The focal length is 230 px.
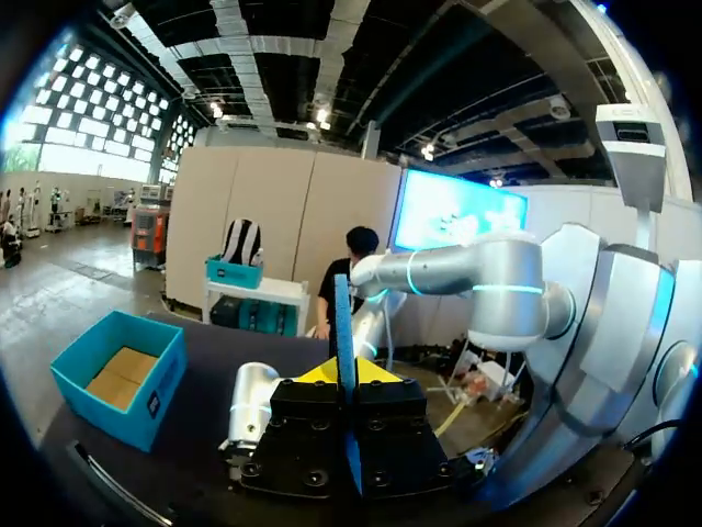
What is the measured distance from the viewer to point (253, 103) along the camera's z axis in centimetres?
478.1

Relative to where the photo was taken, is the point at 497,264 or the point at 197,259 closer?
the point at 497,264

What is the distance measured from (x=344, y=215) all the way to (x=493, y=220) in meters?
1.262

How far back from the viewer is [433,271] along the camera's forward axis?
0.421 meters

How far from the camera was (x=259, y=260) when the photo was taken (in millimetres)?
1597

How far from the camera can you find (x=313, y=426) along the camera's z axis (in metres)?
0.068

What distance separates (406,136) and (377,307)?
6054 mm

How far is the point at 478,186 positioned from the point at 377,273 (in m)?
1.494

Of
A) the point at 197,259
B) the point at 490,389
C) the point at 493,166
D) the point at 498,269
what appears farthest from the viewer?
the point at 493,166

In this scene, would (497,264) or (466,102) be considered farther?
(466,102)

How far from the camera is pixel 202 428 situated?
1.218ft

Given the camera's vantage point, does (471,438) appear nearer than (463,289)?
No

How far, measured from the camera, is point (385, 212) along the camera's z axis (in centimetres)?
201.8

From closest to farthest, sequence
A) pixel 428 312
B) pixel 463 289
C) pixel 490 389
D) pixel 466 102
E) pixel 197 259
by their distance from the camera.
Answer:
pixel 463 289 < pixel 490 389 < pixel 197 259 < pixel 428 312 < pixel 466 102

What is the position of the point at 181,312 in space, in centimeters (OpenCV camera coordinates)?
(-192.9, 49.9, 213.1)

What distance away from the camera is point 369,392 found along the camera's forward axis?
0.270 feet

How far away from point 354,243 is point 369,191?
653mm

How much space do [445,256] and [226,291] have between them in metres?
1.510

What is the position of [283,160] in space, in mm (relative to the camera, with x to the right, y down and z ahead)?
(-613, -1007, 1940)

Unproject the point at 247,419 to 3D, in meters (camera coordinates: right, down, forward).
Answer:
(-0.183, 0.271, 0.323)

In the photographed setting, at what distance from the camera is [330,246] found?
2.077 m

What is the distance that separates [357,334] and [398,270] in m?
0.183

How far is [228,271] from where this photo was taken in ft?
4.901
